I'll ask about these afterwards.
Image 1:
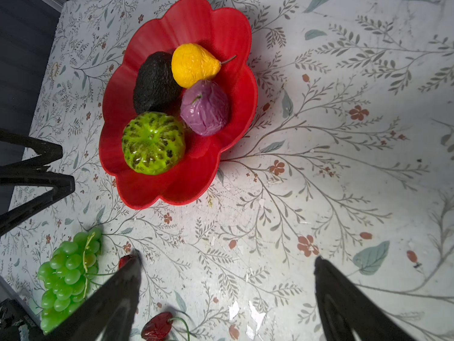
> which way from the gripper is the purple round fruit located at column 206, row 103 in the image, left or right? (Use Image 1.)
left
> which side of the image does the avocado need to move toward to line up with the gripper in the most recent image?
right
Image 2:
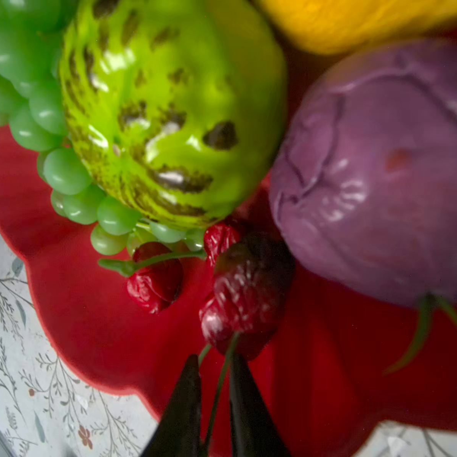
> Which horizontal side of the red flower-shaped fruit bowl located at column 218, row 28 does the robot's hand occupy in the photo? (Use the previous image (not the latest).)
right
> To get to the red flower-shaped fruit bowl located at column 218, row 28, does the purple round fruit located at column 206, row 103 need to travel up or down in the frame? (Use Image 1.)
up
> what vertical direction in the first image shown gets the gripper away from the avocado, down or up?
down
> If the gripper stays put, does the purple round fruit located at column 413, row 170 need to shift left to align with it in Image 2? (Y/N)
Y
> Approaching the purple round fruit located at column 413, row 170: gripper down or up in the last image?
up
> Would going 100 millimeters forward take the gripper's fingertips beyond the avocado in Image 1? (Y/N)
N
